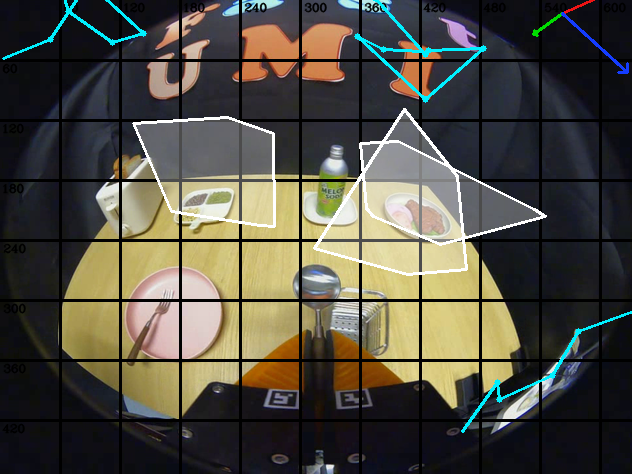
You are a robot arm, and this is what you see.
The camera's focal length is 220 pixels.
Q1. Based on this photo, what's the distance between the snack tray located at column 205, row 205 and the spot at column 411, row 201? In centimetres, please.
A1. 57.0 cm

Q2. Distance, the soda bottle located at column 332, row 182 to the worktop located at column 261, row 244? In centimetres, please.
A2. 21.3 cm

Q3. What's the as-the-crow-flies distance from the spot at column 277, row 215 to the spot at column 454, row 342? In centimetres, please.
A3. 50.3 cm

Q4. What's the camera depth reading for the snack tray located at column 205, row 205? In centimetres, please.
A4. 51.8 cm

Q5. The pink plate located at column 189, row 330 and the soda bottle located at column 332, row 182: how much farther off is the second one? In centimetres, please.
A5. 16.1 cm

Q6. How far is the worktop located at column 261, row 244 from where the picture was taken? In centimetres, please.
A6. 45.0 cm

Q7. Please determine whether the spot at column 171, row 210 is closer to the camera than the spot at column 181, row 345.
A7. no

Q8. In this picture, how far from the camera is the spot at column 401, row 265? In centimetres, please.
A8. 42.3 cm

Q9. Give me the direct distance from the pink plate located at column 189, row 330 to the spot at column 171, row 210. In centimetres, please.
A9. 42.1 cm

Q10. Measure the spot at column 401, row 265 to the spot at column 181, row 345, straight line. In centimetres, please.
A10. 45.2 cm

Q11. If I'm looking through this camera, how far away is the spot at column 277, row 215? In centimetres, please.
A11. 53.0 cm

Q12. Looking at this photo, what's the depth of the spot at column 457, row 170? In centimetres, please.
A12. 73.6 cm

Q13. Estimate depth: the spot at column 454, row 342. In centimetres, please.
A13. 27.8 cm

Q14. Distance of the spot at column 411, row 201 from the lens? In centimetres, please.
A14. 57.0 cm

